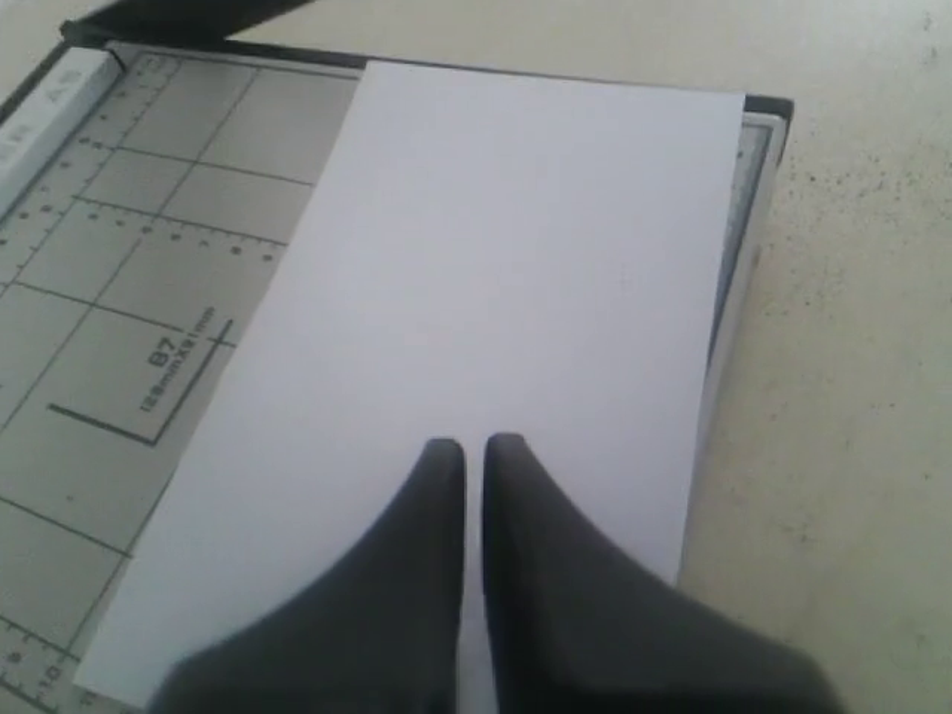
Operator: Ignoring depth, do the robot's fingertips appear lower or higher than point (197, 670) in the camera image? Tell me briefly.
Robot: The robot's fingertips are higher in the camera image.
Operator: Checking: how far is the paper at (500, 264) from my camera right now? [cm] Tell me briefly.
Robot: Close to 17.1 cm.
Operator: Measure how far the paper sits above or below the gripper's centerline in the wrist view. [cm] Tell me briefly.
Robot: Go 2.5 cm up.
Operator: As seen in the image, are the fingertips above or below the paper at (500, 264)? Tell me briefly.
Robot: In the image, the fingertips are below the paper at (500, 264).
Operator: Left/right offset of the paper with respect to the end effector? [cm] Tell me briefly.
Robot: My estimate is 0.5 cm right.
